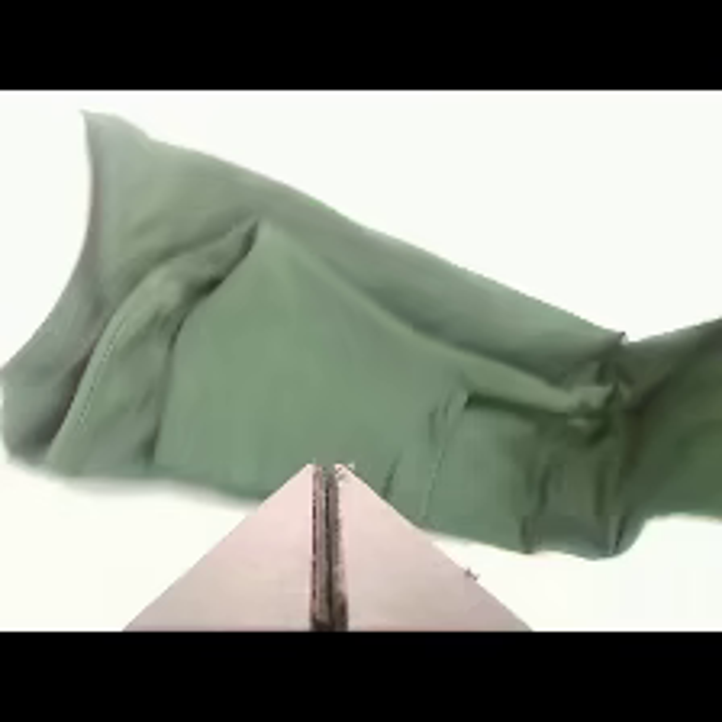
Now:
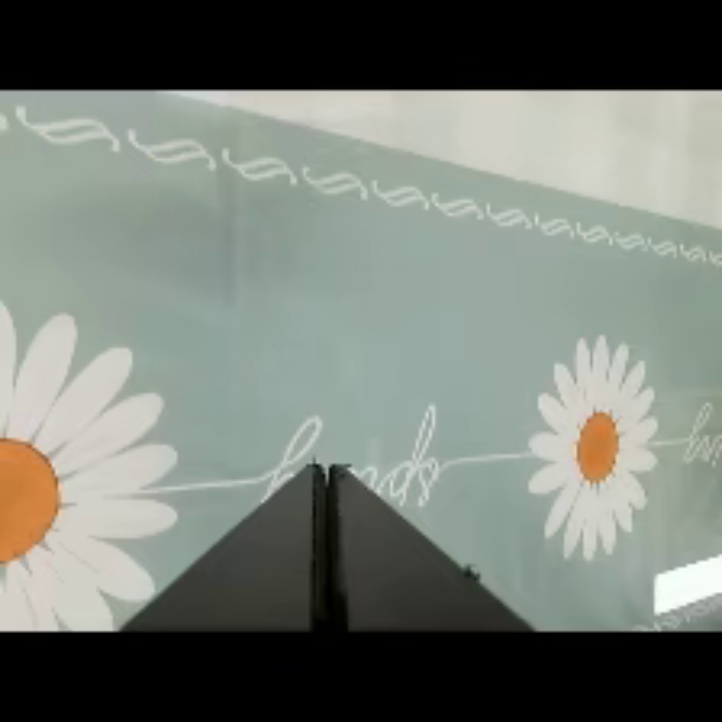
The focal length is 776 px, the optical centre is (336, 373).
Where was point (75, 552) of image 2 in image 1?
out of view
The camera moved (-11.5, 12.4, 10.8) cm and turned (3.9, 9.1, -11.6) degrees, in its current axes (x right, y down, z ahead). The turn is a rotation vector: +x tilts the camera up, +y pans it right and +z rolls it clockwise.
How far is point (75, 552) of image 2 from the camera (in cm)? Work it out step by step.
Match in image 1: out of view, so can't triangulate
Depth ≈ 24.7 cm
